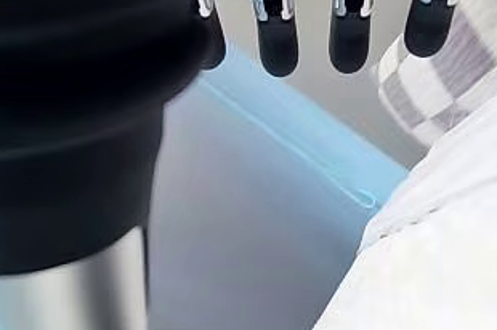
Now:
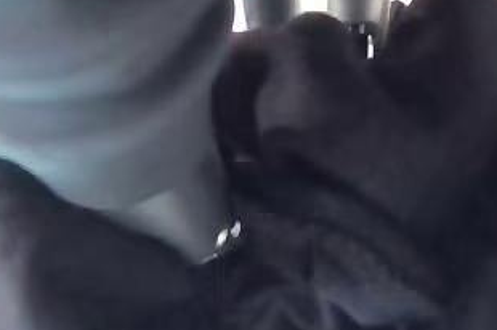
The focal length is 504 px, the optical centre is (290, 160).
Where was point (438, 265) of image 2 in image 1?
out of view
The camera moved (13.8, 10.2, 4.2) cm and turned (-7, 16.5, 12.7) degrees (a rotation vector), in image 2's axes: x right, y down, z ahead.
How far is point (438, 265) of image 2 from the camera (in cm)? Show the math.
In image 1: out of view, so can't triangulate
Depth ≈ 9.7 cm
